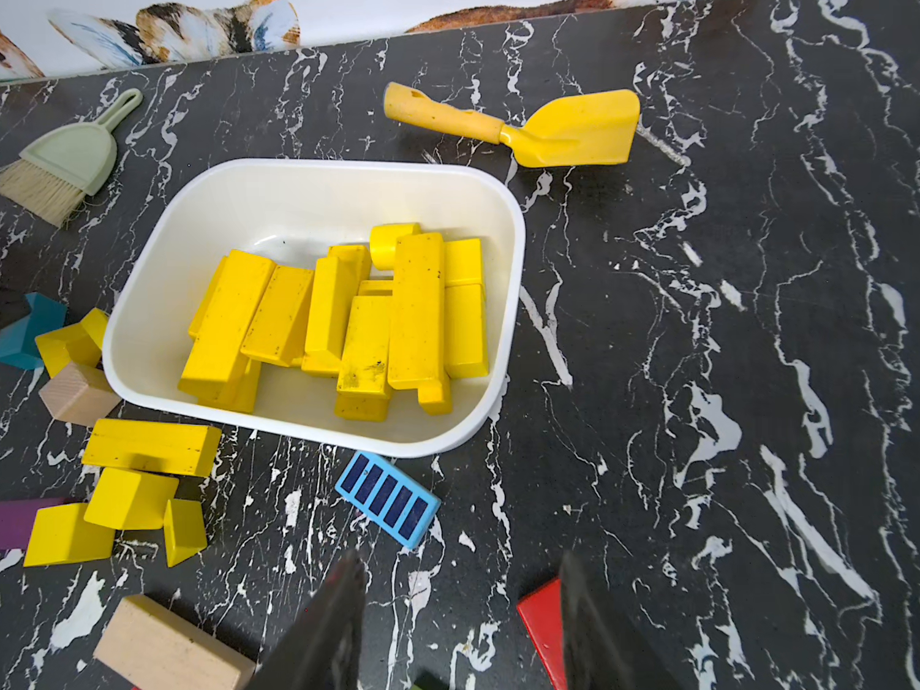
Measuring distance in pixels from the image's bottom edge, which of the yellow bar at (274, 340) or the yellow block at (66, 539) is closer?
The yellow block
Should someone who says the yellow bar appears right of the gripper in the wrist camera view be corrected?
Yes
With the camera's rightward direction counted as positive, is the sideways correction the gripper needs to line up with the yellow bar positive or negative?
Negative
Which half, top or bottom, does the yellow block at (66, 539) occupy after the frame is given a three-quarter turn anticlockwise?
Top
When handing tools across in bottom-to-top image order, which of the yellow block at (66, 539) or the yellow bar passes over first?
The yellow block
